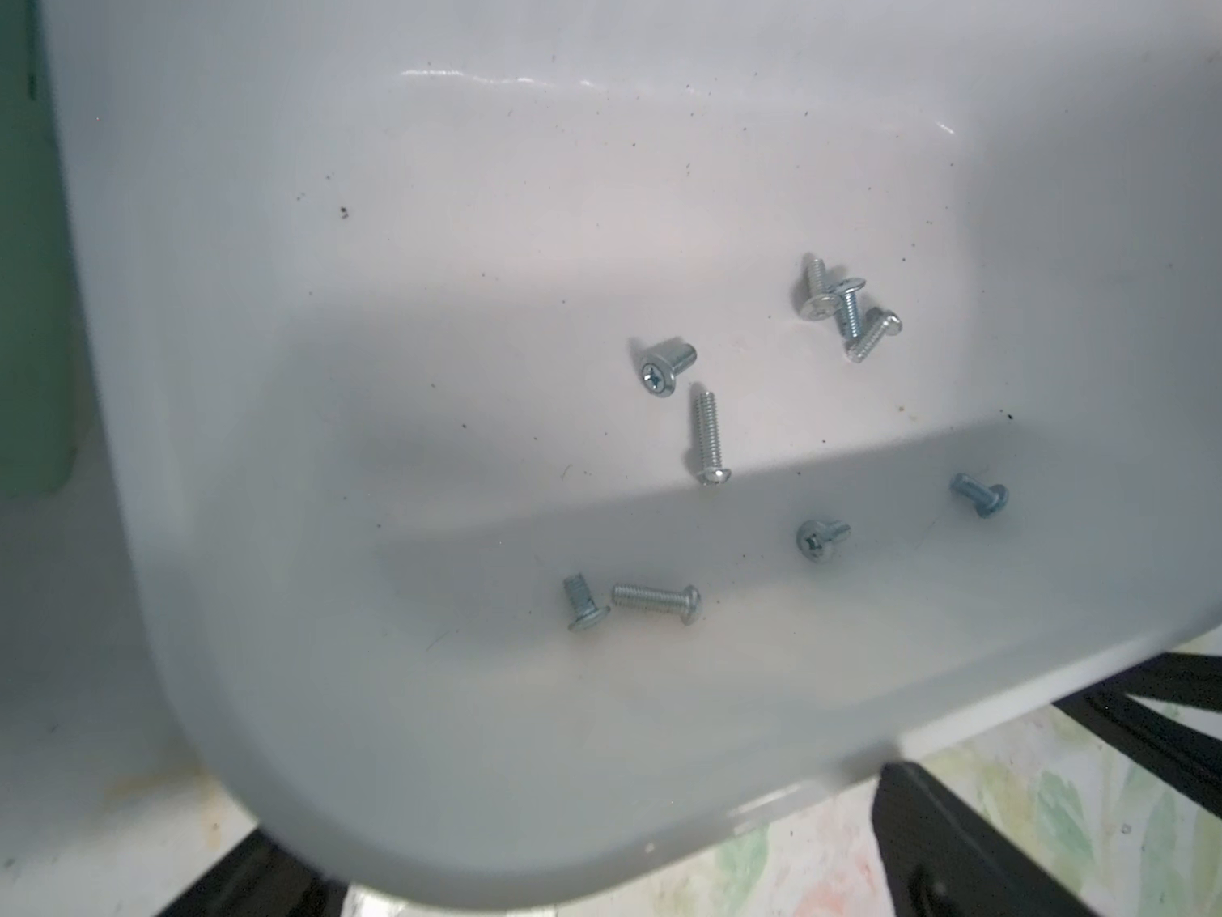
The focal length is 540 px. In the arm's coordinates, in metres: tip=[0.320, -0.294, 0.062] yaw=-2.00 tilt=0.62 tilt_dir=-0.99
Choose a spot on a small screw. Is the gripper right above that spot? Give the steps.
Small screw: at (642, 598)
Going straight down, the gripper lands at: (562, 689)
Offset right in the image ~ 0.021 m
Offset up in the image ~ 0.019 m
Image right, in the arm's axes = (cos(yaw), sin(yaw)) = (cos(-2.00), sin(-2.00)) = (-0.416, -0.909)
Image up, in the arm's axes = (-sin(yaw), cos(yaw)) = (0.909, -0.416)
Move = offset right * image right + offset up * image up = 0.021 * (-0.416, -0.909) + 0.019 * (0.909, -0.416) = (0.009, -0.027) m
Target = tip + move = (0.320, -0.294) + (0.009, -0.027) = (0.329, -0.321) m
Distance to move = sqrt(0.009**2 + (-0.027)**2) = 0.028 m
Lined up (within 0.02 m)? 0.028 >= 0.02, so no
